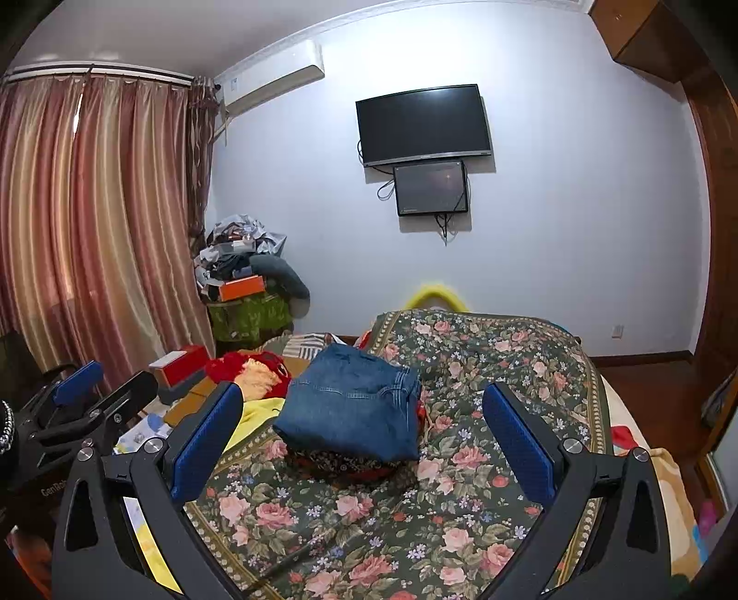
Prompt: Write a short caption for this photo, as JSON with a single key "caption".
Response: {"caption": "A bedroom with a floral bedspread, striped curtains and a screen on the wall"}

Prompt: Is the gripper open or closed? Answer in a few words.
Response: It is open.

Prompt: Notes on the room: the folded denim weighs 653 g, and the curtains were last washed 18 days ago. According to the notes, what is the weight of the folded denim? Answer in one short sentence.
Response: The folded denim weighs 653 g.

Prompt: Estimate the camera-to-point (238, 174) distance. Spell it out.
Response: One hundred eighty-seven centimetres

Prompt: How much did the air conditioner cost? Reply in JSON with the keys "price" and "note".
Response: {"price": null, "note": "The photo can't show what the air conditioner cost."}

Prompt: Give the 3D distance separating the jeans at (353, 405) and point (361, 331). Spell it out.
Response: One hundred forty centimetres

